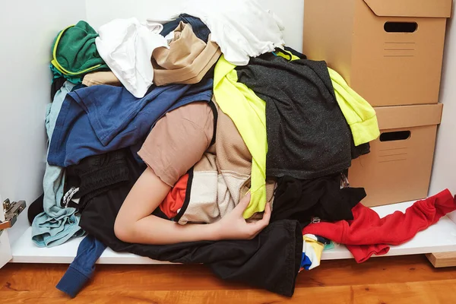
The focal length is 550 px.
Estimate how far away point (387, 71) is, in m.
1.36
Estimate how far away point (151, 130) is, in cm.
128.3
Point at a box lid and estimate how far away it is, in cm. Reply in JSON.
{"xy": [408, 115], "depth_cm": 139.4}
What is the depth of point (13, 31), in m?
1.26
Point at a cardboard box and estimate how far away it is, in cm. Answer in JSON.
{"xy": [398, 155], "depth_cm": 143.4}
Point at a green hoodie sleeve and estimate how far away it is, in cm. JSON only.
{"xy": [355, 111], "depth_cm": 132.0}
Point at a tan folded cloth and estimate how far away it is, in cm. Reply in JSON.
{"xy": [184, 58], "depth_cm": 130.2}
